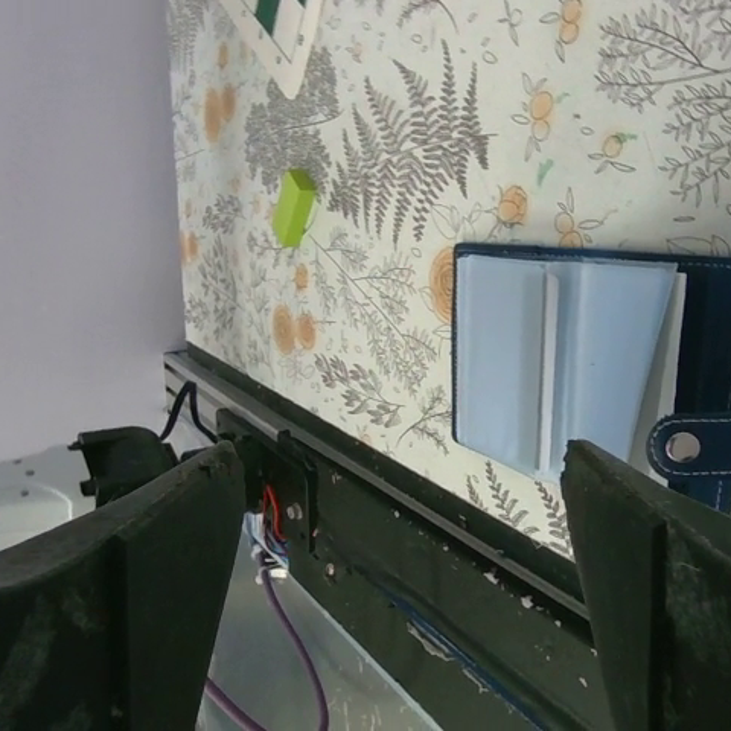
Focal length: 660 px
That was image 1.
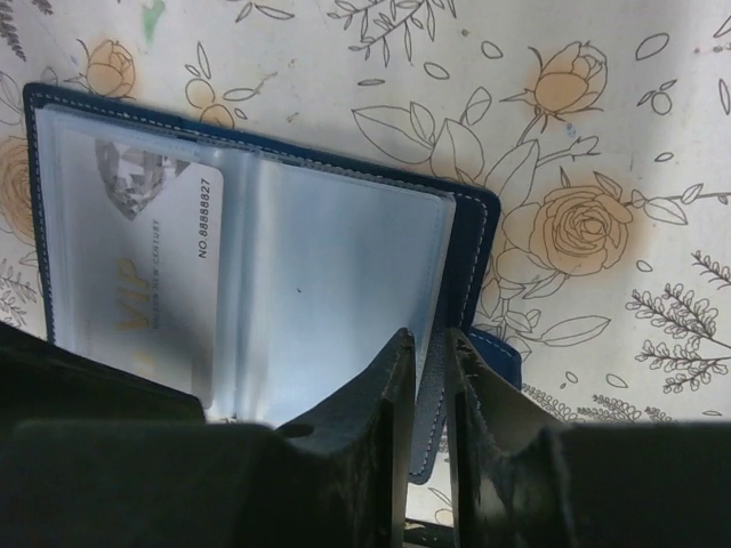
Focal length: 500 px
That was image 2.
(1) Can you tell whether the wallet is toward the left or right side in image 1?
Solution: Right
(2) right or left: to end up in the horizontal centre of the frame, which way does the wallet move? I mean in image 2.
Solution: Right
